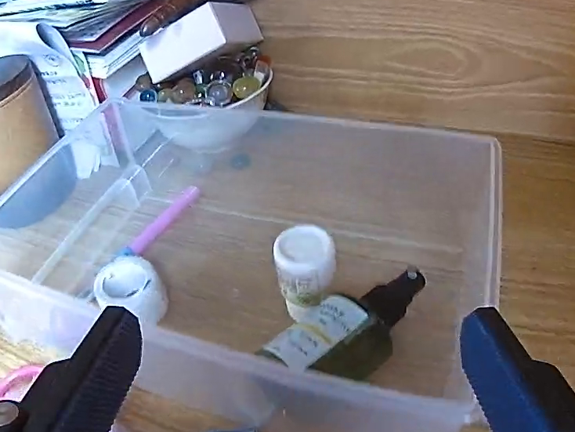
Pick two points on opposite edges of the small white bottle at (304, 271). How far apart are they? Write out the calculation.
True size ≈ 2.7 cm
Endpoints: (278, 277), (334, 265)
Size in the image = √((334 - 278)² + (277 - 265)²) = 57 px
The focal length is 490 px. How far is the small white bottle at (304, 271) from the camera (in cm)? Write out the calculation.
Depth = focal length · true size / size in the image = 490 · 2.7 / 57 = 23.2 cm
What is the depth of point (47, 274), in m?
0.28
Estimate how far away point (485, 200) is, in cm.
22.8
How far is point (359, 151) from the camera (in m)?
0.28
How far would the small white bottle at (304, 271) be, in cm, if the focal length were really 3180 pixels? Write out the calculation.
Depth = focal length · true size / size in the image = 3180 · 2.7 / 57 = 150.6 cm
